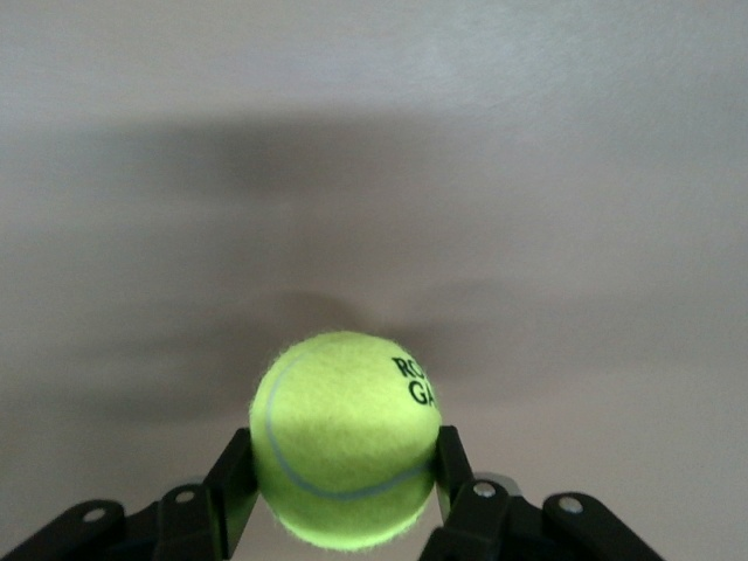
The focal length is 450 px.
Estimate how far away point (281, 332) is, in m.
0.225
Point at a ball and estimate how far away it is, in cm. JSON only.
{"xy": [346, 417], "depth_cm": 13.8}
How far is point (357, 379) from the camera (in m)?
0.146
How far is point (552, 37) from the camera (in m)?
0.177
